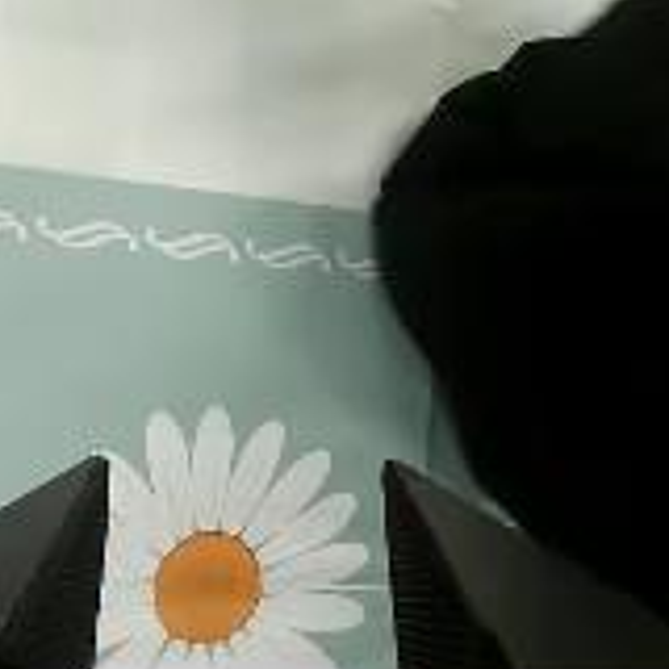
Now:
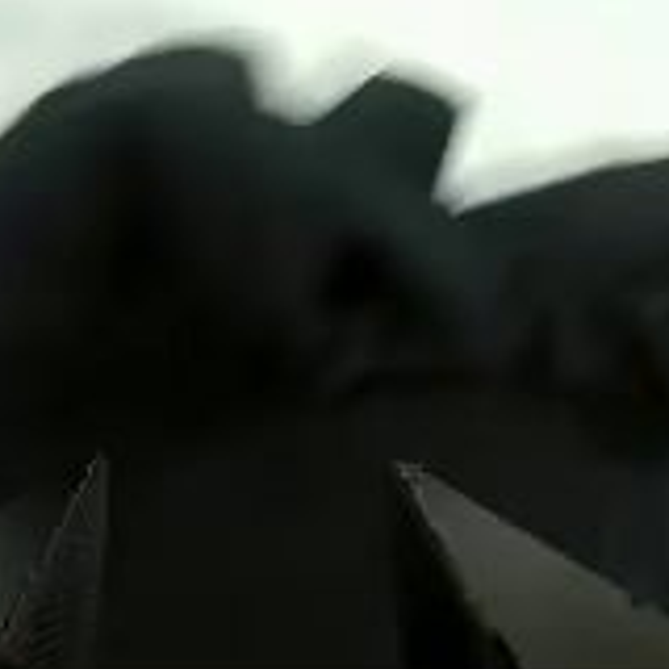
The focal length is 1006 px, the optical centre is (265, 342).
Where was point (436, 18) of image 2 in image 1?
out of view
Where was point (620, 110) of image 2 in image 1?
out of view
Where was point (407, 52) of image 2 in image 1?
out of view
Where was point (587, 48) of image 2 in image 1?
out of view
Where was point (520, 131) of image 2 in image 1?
out of view
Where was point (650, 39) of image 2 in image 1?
out of view
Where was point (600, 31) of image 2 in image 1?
out of view
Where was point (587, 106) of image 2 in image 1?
out of view
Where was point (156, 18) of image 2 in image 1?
out of view
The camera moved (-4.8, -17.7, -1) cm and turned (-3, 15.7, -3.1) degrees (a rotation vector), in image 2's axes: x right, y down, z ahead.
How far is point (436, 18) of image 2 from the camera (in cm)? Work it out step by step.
Same point in image 1: out of view, so can't triangulate
Depth by eye ≈ 38.5 cm
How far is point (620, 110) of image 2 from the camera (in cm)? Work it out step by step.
Same point in image 1: out of view, so can't triangulate
Depth by eye ≈ 45.9 cm
